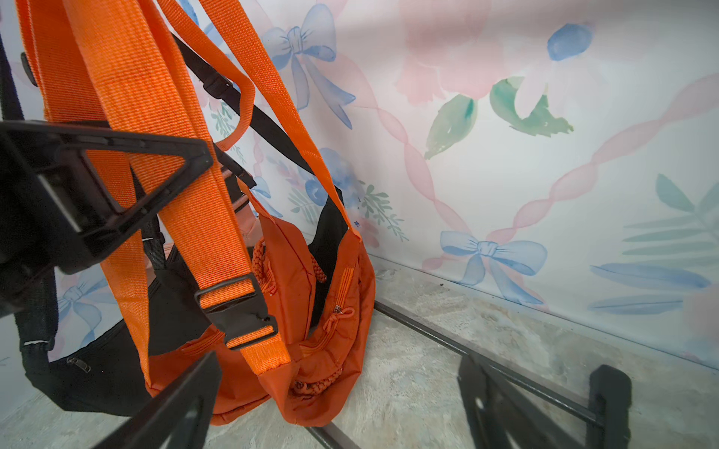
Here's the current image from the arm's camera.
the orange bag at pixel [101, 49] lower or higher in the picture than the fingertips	higher
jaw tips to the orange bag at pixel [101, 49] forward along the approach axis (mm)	90
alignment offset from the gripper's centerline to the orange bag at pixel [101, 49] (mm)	left: 126, then up: 106
